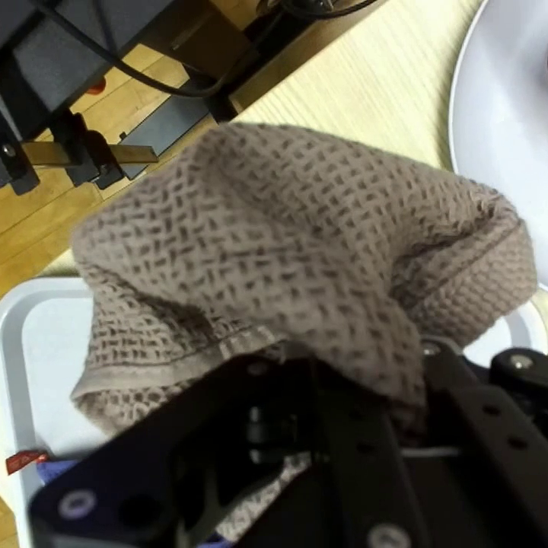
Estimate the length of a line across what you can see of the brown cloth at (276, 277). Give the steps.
Physical size ≈ 12.6 cm
Opposite edges: (85, 279), (535, 276)
Apparent size = √((535 - 85)² + (279 - 276)²) = 450 px
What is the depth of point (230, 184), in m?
0.138
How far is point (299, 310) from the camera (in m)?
0.119
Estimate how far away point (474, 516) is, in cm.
8.1
